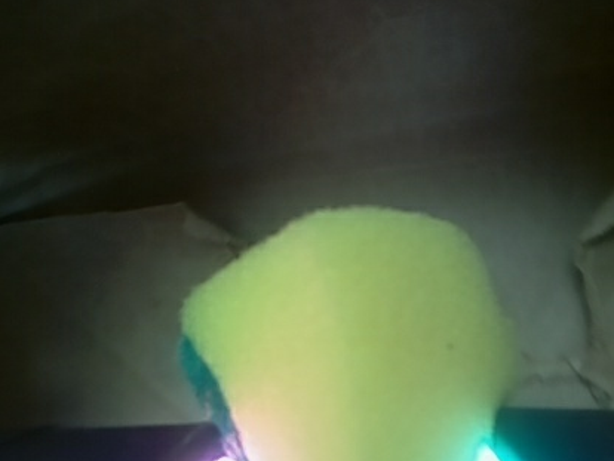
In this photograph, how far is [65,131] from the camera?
147mm

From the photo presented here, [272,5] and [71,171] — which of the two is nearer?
[272,5]

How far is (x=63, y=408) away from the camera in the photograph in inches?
6.07

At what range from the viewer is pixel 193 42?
127mm

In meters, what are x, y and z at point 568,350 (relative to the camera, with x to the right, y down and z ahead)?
(0.073, 0.033, 0.130)

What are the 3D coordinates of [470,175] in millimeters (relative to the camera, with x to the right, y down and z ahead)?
(48, -16, 143)

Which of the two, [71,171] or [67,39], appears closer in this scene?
[67,39]

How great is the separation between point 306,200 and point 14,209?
10.2 centimetres

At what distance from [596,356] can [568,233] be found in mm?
35

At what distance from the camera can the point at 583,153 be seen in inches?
5.23

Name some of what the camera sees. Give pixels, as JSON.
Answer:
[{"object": "green sponge", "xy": [346, 352]}]

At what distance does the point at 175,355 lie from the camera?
152 mm

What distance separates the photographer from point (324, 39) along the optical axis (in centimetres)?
12.9

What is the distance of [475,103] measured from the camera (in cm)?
13.9

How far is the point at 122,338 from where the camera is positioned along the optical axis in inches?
6.18

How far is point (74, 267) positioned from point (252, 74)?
88mm
